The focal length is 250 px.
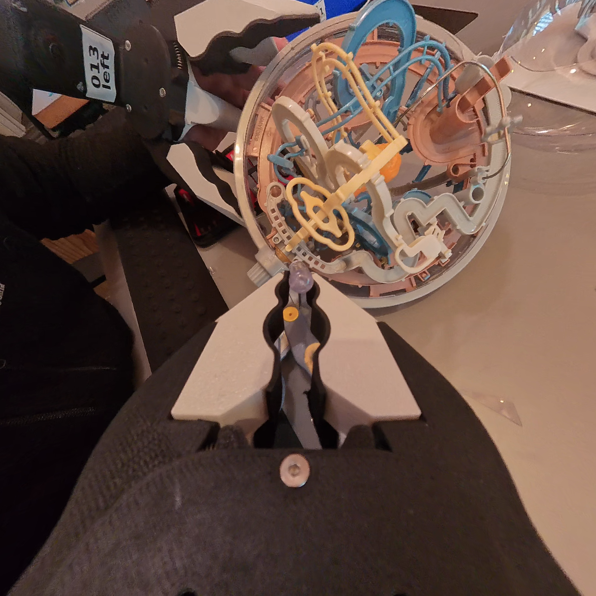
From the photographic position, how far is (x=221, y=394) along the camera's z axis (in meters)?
0.068

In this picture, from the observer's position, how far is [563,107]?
26.9cm

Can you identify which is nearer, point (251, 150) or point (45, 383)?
point (251, 150)

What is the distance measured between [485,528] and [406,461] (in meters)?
0.014

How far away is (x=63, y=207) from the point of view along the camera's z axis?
347 mm

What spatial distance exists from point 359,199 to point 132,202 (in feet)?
1.292

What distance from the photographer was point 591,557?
145mm

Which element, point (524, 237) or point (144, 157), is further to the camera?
point (144, 157)

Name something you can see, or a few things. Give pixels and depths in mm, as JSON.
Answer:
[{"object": "grey desk", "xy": [483, 387], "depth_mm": 193}]

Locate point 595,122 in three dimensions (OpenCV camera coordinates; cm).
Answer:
(29.9, -17.7, 25.1)

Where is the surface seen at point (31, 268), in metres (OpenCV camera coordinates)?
(-0.253, -0.028, 0.237)

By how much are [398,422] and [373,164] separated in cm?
11.3

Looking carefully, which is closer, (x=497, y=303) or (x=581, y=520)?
(x=581, y=520)

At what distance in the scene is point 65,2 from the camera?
48.41 inches

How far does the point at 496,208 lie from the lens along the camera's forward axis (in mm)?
191

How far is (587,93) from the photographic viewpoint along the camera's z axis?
26.3 cm

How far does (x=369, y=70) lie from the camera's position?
0.183m

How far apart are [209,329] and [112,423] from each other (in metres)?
0.037
